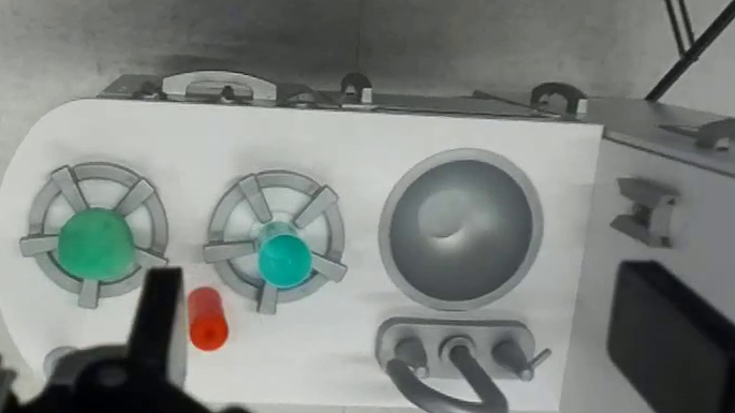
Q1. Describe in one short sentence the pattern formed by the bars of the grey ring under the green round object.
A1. The bars stick out around the ring like the spokes of a wheel.

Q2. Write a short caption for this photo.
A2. Toy kitchen counter seen from above

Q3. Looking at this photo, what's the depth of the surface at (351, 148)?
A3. 753mm.

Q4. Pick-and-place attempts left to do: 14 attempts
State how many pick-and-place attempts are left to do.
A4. 14 attempts

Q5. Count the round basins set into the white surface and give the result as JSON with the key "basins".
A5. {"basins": 1}

